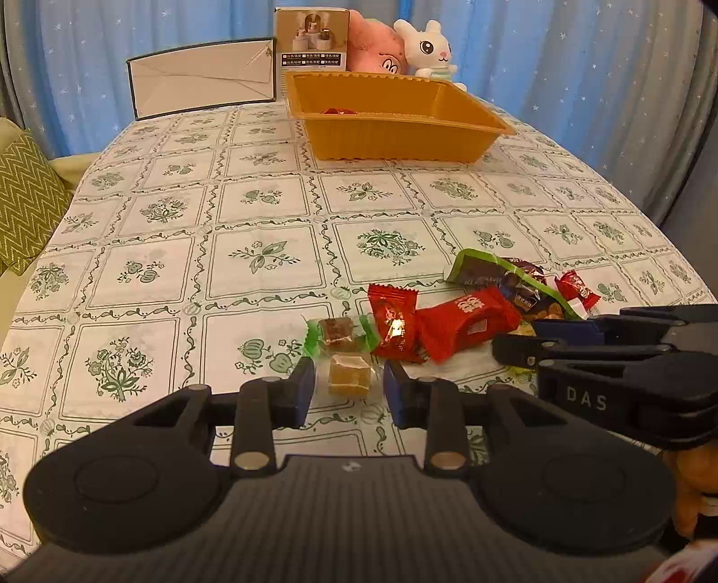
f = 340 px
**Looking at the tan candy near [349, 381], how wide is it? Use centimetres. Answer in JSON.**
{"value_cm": 2.1}

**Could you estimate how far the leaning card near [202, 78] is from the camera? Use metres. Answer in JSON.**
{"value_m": 0.470}

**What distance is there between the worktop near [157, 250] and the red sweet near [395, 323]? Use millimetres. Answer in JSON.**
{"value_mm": 200}

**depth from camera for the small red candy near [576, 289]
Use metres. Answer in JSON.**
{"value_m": 0.221}

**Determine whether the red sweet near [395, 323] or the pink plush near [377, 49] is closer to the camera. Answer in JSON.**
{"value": "red sweet"}

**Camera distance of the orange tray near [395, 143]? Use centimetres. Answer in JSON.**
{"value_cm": 35.6}

